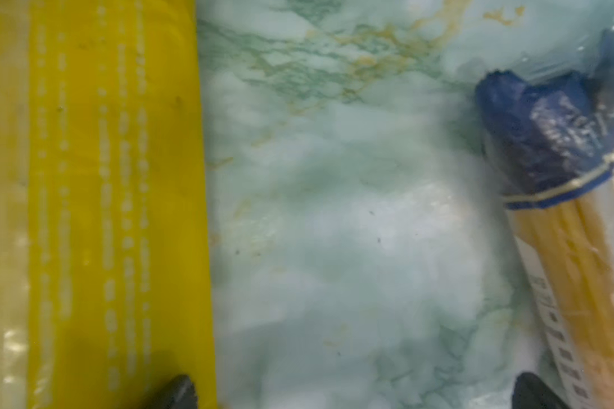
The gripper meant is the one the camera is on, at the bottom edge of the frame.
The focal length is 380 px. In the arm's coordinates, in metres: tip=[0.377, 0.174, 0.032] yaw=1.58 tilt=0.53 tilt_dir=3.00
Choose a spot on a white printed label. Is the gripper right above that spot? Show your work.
White printed label: pixel (568, 360)
Going straight down, the gripper lands at: (341, 360)
Offset right in the image ≈ 0.060 m
Offset up in the image ≈ 0.004 m
Image right, in the arm's axes = (cos(yaw), sin(yaw)) = (cos(1.58), sin(1.58)) = (-0.009, 1.000)
Image up, in the arm's axes = (-sin(yaw), cos(yaw)) = (-1.000, -0.009)
Move = offset right * image right + offset up * image up = 0.060 * (-0.009, 1.000) + 0.004 * (-1.000, -0.009) = (-0.005, 0.060) m
New position = tip + move = (0.377, 0.174) + (-0.005, 0.060) = (0.372, 0.234) m
Distance to move = sqrt((-0.005)^2 + 0.060^2) = 0.060 m
Lined up (within 0.02 m)? 0.060 >= 0.02, so no
